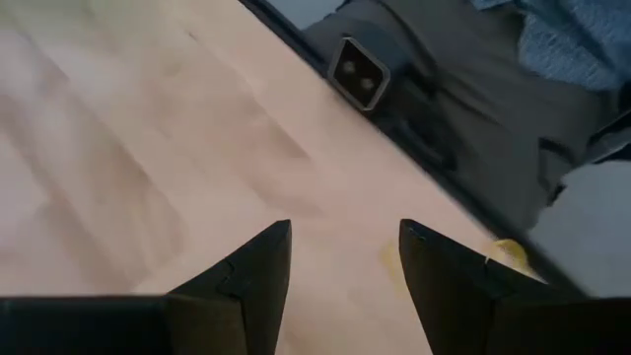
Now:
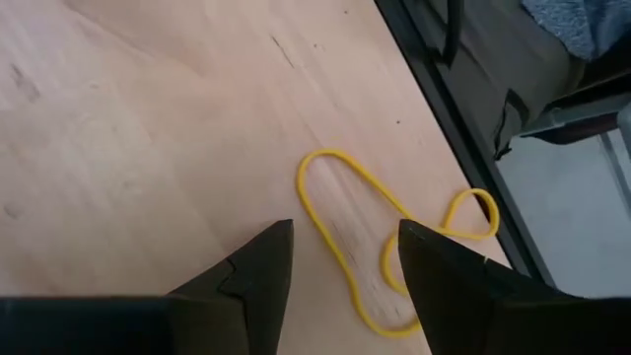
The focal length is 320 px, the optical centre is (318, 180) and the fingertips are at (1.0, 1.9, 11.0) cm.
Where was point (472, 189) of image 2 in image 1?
[498, 241]
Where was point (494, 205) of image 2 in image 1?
[519, 247]
